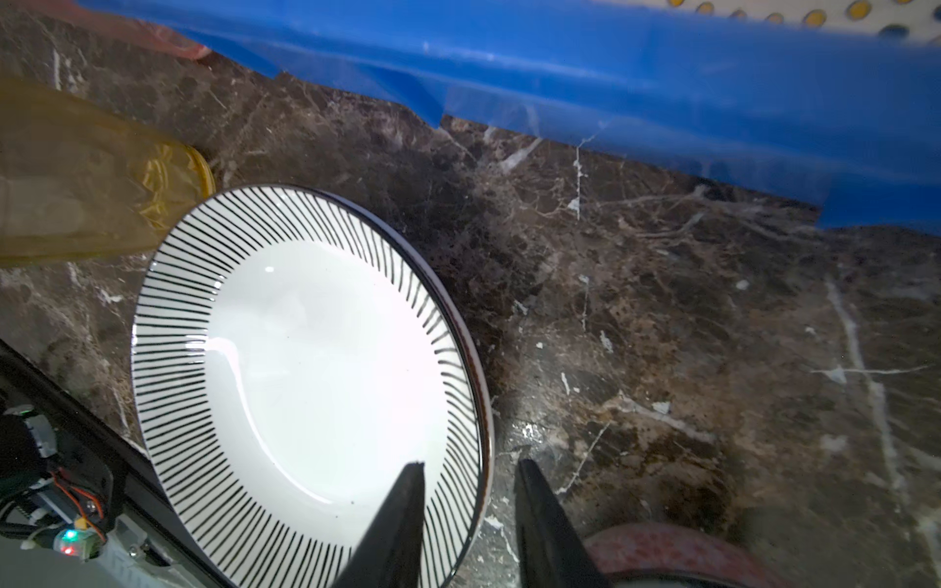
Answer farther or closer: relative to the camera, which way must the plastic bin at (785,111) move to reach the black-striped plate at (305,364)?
Farther.

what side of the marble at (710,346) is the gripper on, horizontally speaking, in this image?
Left.

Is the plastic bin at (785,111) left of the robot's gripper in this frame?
No.

